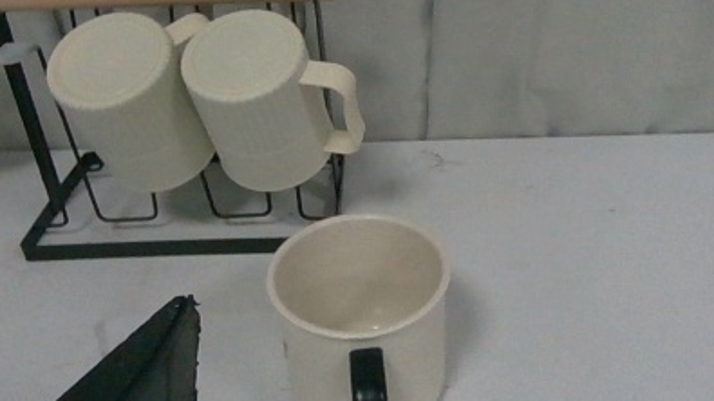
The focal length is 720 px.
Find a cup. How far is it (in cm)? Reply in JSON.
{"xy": [357, 288], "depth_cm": 43.5}
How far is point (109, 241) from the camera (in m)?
0.524
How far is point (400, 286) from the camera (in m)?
0.423
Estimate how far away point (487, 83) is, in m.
0.608
